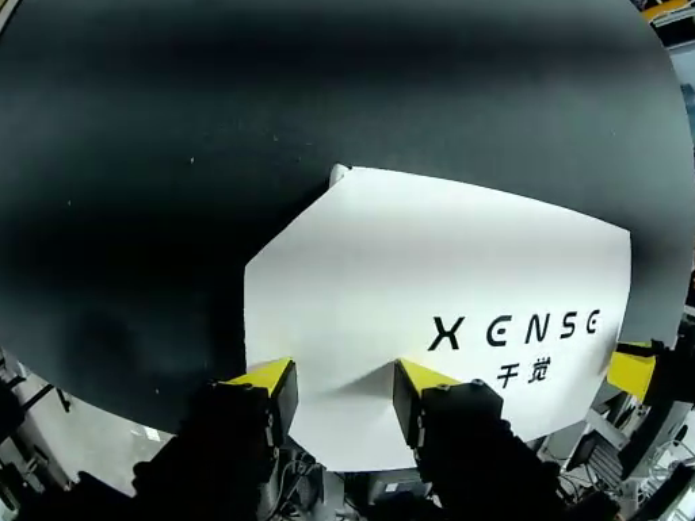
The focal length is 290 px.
the spot at x=249, y=112 camera range:
5in
depth to the spot at x=482, y=252:
4in
depth to the spot at x=146, y=106:
5in
excess range of the spot at x=279, y=125 relative to the spot at x=287, y=246:
1in
the spot at x=146, y=106–the spot at x=279, y=125 distance:
3in
range to the spot at x=213, y=92:
5in
point-to-point distance the spot at x=213, y=92–the spot at x=482, y=252:
6in
camera depth of the spot at x=264, y=228:
5in
